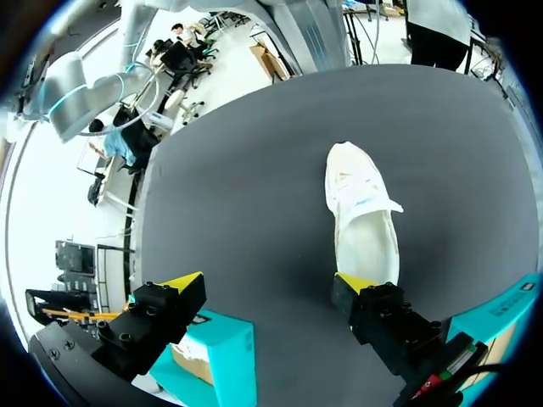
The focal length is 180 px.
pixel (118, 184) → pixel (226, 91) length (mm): 2169
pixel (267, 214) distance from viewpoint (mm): 377
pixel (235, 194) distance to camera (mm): 428
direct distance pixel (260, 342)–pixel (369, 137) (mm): 500
